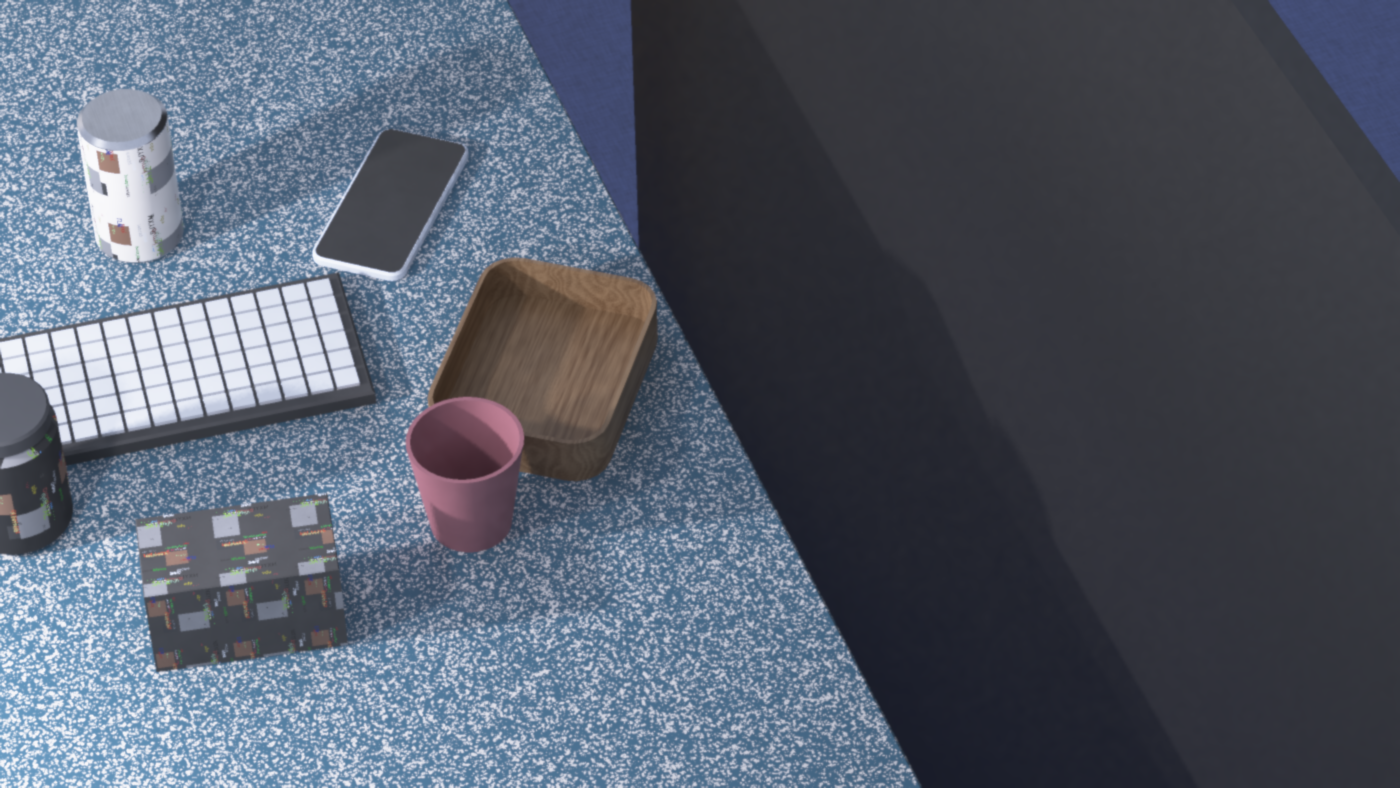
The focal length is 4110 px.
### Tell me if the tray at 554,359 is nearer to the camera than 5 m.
Yes.

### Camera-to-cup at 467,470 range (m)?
2.88 m.

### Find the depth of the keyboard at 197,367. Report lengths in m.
2.97 m.

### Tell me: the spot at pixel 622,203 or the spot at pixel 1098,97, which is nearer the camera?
The spot at pixel 1098,97.

